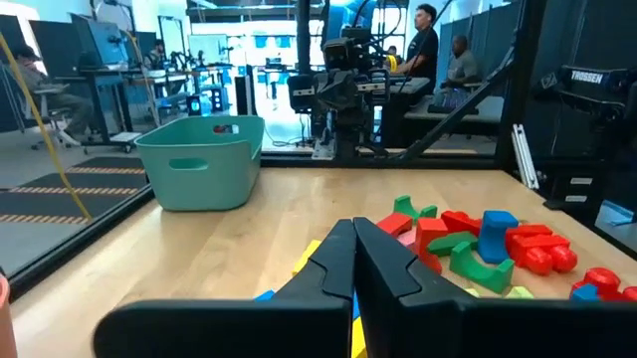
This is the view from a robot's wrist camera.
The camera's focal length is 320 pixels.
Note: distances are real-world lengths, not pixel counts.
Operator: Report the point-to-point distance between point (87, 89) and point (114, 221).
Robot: About 4.55 m.
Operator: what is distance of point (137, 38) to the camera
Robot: It's roughly 4.10 m from the lens.
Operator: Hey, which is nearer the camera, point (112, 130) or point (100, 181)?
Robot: Looks like point (100, 181).
